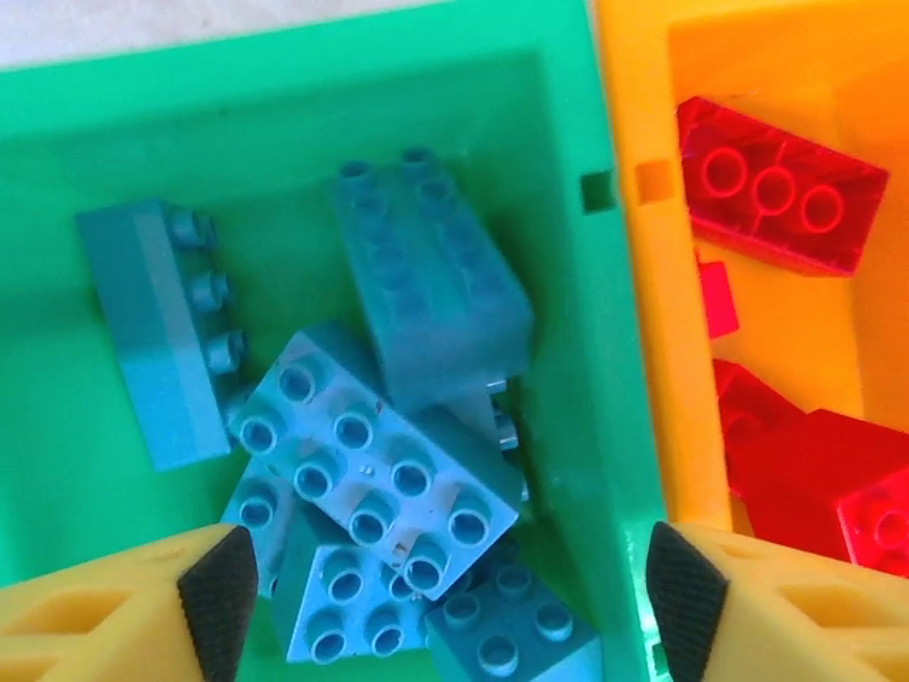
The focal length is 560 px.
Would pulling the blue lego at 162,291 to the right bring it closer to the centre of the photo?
yes
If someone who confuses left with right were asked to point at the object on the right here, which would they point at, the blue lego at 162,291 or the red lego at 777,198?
the blue lego
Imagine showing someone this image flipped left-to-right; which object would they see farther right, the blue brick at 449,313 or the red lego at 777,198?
the blue brick
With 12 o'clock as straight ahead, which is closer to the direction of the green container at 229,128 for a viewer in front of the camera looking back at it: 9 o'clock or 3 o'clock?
3 o'clock
